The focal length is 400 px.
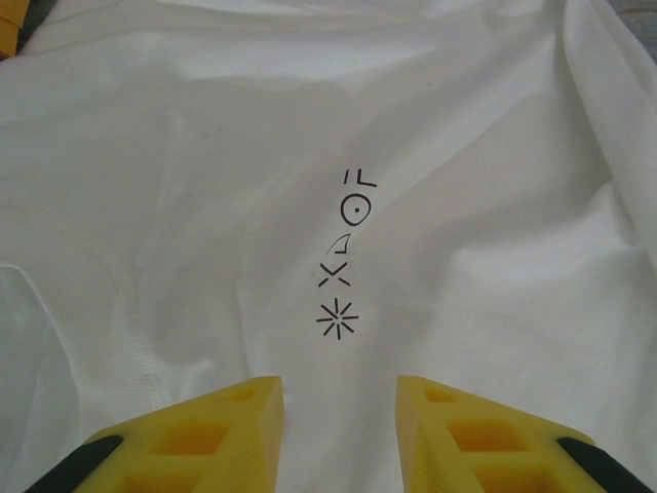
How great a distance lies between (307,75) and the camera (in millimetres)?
194

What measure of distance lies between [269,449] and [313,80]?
16.6cm

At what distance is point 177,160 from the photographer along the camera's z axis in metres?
0.18

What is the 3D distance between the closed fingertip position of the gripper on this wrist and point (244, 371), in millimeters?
82

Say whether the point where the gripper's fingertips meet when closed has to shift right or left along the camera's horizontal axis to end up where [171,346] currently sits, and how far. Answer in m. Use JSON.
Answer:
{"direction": "left", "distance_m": 0.066}

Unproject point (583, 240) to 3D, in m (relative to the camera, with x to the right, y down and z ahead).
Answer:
(0.126, -0.003, 0.201)

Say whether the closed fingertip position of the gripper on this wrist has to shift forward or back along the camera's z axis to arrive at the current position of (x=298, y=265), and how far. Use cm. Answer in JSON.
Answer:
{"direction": "forward", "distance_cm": 8.3}

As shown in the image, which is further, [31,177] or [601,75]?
[601,75]

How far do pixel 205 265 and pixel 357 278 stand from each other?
6.5 cm

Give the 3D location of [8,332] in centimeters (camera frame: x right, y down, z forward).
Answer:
(-12.5, 3.3, 15.3)

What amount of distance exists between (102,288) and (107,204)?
0.114 feet

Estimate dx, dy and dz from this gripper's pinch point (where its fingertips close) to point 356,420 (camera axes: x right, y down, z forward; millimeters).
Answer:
(8, 37, 74)

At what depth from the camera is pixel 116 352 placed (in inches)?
6.21

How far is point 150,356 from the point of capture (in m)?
0.16

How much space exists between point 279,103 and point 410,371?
0.14 m

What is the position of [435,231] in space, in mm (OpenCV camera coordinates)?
(48, -7, 188)

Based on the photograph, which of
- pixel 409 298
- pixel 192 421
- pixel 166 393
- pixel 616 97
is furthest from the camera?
pixel 616 97

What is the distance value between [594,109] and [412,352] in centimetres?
16.8

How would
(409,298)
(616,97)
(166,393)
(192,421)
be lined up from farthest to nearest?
(616,97) > (409,298) > (166,393) > (192,421)

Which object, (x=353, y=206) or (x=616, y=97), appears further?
(x=616, y=97)

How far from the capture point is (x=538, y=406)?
0.590ft

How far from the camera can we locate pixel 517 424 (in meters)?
0.07

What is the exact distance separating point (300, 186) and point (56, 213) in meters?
0.10

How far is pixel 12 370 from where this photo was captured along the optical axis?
0.15 metres

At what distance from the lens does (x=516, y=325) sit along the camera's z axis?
0.609 feet

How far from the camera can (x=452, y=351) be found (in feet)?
0.58
